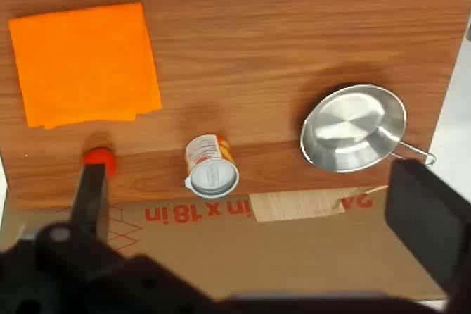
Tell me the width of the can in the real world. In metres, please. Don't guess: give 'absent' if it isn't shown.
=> 0.062
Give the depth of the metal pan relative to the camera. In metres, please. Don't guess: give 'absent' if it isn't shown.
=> 0.661
